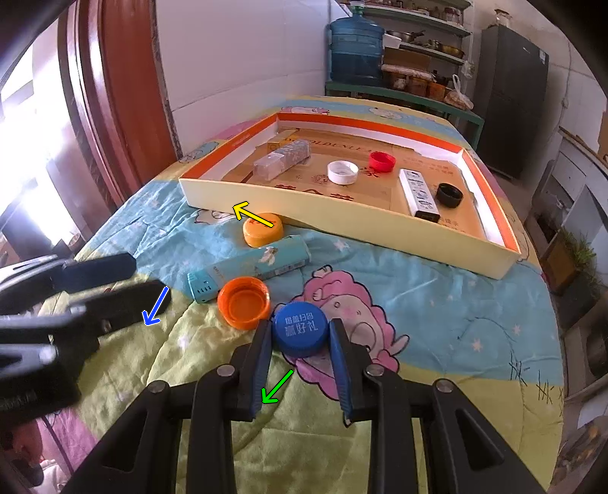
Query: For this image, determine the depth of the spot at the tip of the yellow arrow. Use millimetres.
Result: 189
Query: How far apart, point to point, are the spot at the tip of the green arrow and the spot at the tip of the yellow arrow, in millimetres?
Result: 150
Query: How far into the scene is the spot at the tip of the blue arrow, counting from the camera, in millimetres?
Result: 130
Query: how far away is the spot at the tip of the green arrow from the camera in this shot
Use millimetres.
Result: 103
